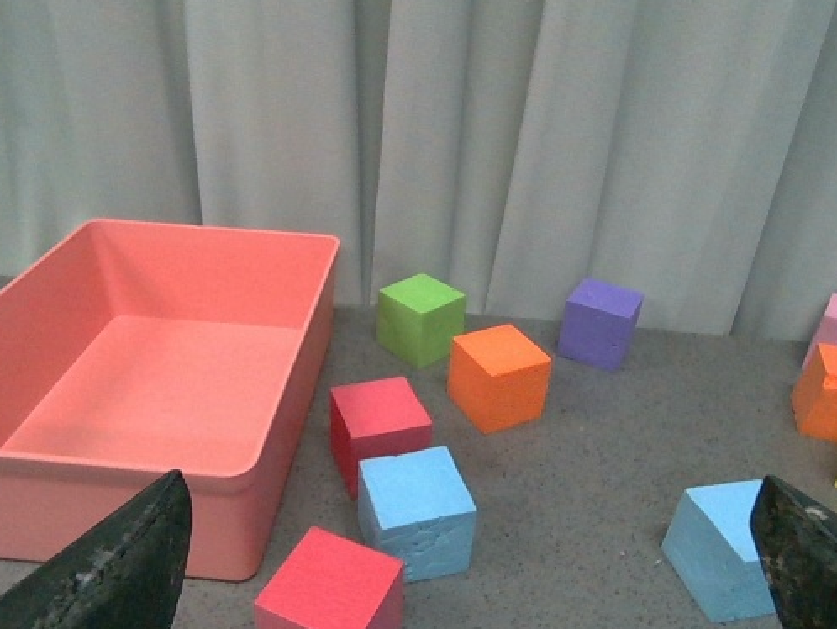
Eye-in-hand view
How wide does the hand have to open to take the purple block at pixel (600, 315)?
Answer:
6.5 cm
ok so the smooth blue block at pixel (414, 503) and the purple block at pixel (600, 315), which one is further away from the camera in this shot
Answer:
the purple block
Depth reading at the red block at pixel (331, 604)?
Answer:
34.1 cm
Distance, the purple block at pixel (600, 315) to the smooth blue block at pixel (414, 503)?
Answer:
31.0 cm
